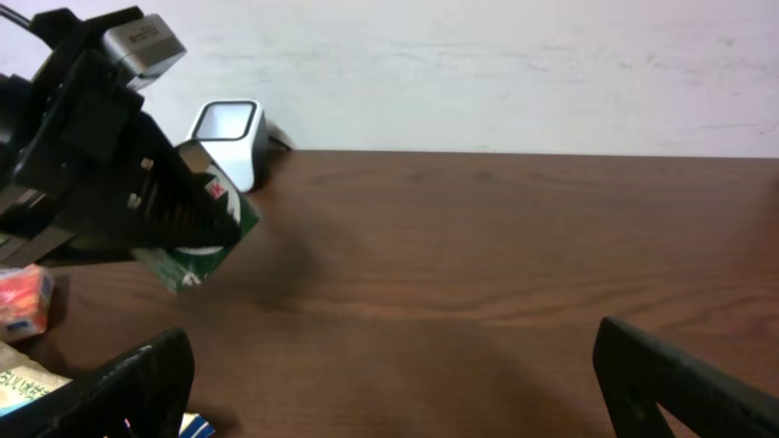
**Question:** Tell the distance of the fingers tips to the green packet. Tell me briefly.
**Answer:** The green packet sits 0.164 m from the gripper's fingertips.

